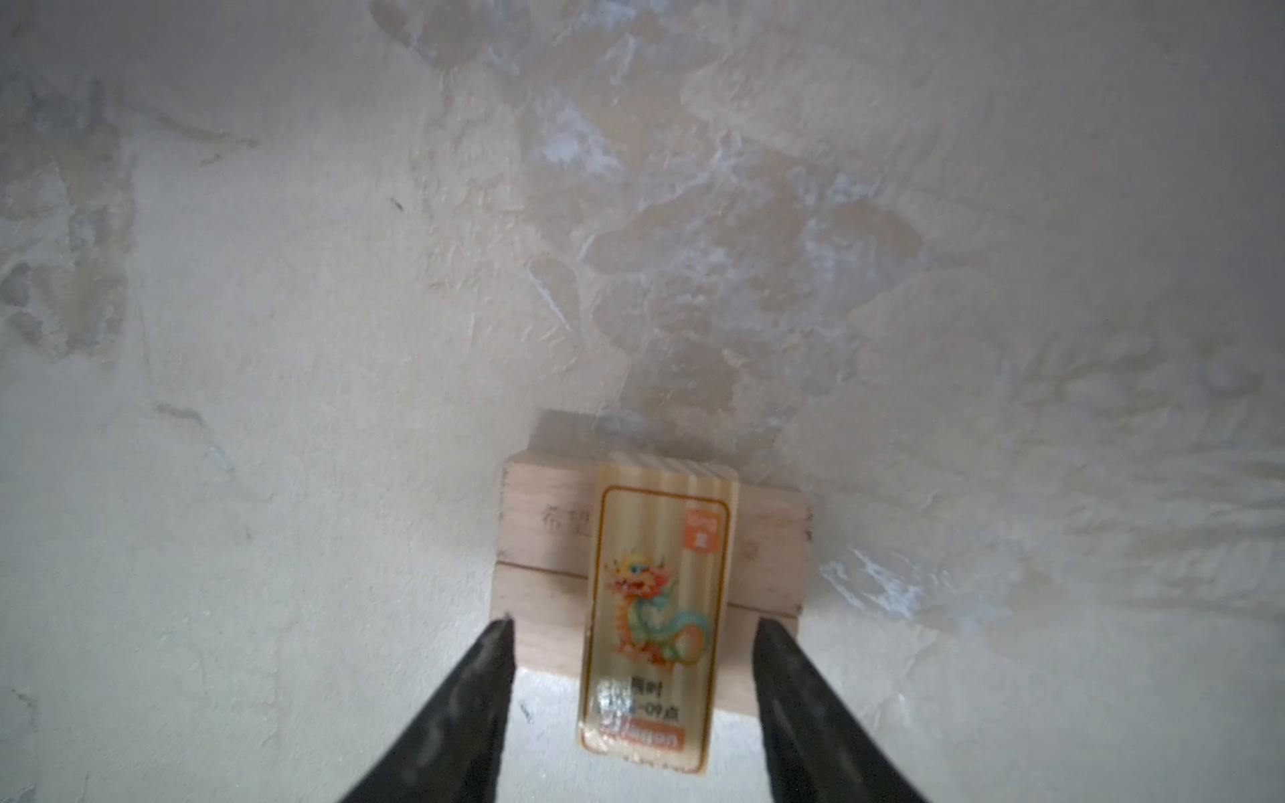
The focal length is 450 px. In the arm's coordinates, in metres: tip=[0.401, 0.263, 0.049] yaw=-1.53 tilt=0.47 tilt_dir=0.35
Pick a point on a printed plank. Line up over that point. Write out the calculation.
Printed plank: at (653, 611)
Where the gripper would land: (631, 647)
Gap right in the picture ≈ 0.004 m
Gap up in the picture ≈ 0.008 m
Picture right, in the arm's axes = (cos(yaw), sin(yaw)) = (cos(-1.53), sin(-1.53)) = (0.041, -0.999)
Picture up, in the arm's axes = (-sin(yaw), cos(yaw)) = (0.999, 0.041)
Move = gap right * picture right + gap up * picture up = 0.004 * (0.041, -0.999) + 0.008 * (0.999, 0.041) = (0.008, -0.004) m
New position = tip + move = (0.401, 0.263) + (0.008, -0.004) = (0.409, 0.259) m
Length of the move = sqrt(0.008^2 + (-0.004)^2) = 0.009 m
Lined up before the move (within 0.02 m)? 0.009 < 0.02, so yes
